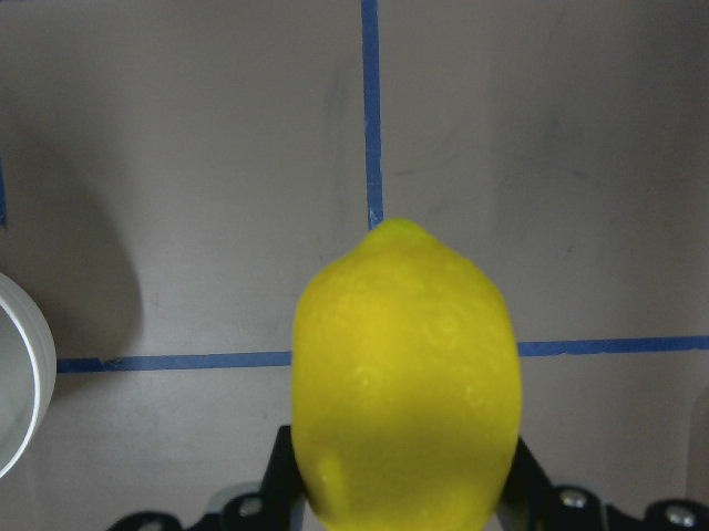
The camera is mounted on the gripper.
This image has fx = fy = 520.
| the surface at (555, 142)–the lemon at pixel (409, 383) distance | 257 mm. |
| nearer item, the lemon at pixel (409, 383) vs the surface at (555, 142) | The lemon at pixel (409, 383). |
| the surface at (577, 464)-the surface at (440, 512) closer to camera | The surface at (440, 512). |
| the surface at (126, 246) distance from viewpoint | 336 mm. |
